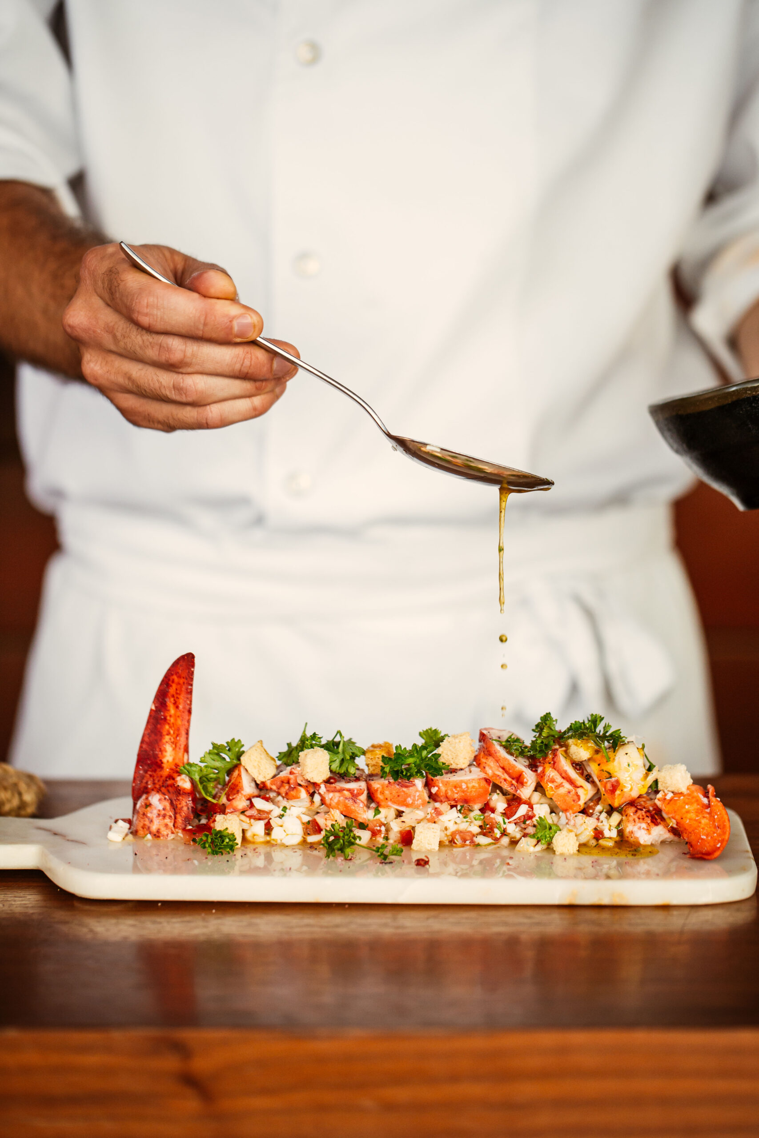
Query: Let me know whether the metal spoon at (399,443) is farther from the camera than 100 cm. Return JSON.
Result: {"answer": false}
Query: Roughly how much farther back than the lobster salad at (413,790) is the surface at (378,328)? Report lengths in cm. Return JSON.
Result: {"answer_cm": 15.4}
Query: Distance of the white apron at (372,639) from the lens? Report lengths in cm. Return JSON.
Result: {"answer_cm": 82.7}
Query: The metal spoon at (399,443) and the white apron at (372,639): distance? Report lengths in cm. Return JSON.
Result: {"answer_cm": 17.9}
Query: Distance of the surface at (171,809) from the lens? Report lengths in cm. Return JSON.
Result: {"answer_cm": 66.8}
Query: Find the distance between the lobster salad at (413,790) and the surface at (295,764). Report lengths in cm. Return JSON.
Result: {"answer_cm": 5.7}
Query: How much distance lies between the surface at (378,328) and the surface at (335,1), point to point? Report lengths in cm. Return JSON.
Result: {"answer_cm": 16.3}
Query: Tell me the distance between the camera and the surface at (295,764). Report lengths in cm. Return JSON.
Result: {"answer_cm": 68.5}
